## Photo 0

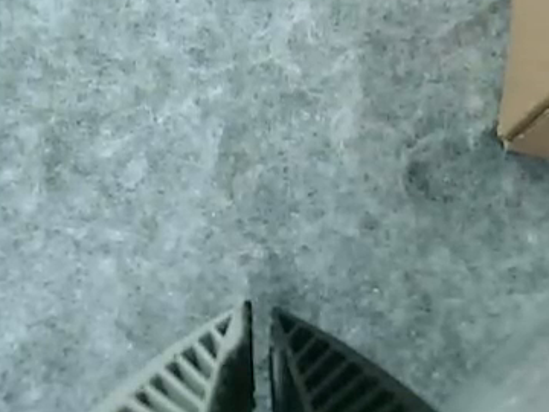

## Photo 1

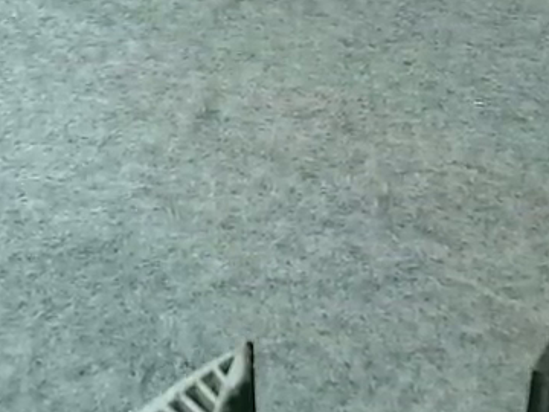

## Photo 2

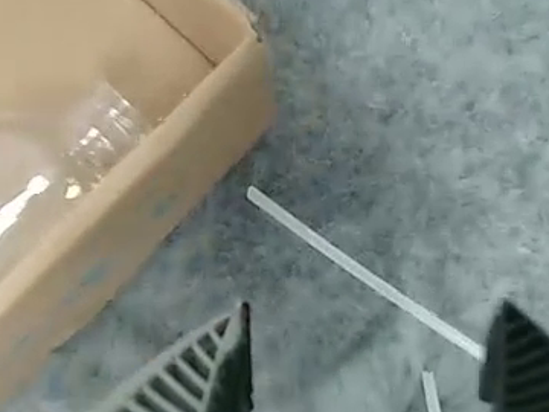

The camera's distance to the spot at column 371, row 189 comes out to 7.1 inches.
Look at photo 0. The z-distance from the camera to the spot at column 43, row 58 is 7.0 inches.
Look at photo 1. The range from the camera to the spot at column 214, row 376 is 4.5 inches.
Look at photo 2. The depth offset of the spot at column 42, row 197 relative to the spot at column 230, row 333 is 2.8 inches.
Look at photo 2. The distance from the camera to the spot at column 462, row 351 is 6.8 inches.
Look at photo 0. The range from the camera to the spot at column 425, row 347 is 6.4 inches.
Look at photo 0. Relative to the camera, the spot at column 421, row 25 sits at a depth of 7.3 inches.
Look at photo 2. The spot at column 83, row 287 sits 6.5 inches from the camera.
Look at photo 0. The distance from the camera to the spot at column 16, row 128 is 6.8 inches.
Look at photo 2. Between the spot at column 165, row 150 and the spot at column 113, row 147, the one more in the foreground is the spot at column 165, row 150.
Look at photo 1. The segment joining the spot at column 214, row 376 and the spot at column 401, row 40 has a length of 9.6 inches.
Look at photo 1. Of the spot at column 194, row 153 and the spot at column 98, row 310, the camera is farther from the spot at column 194, row 153.
